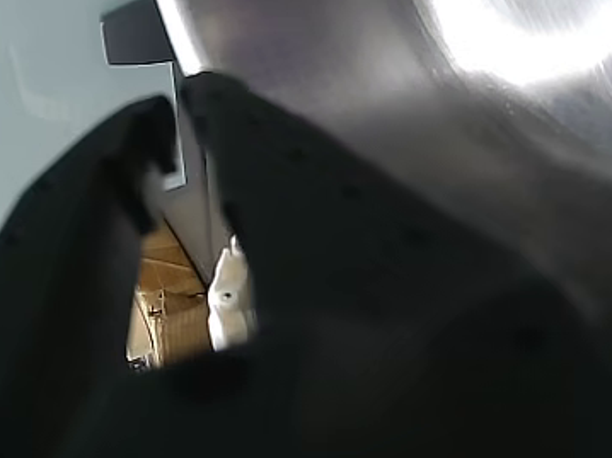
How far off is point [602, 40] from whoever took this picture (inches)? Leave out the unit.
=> 7.9
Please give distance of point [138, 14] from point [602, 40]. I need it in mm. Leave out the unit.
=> 340
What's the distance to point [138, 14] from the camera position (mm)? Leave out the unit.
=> 462
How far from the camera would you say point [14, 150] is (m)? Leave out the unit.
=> 0.505
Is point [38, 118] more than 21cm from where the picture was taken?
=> yep
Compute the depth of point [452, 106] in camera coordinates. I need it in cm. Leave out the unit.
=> 24.0
